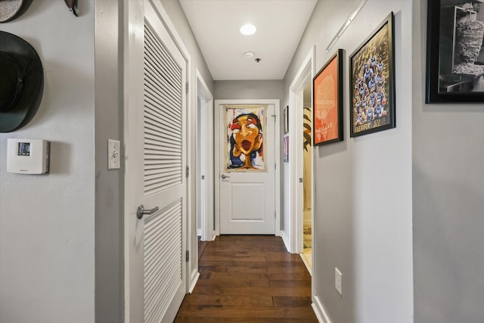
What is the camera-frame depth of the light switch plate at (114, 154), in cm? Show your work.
Opposite edges: (114, 139), (114, 169)
Actual span parallel to the image plane ≈ 12.0 cm
Span in pixels = 169 − 139 = 30 px
Focal length ≈ 240 px
Distance from the camera = focal length × actual span ÷ span in pixels = 240 × 12.0 ÷ 30 = 96.0 cm
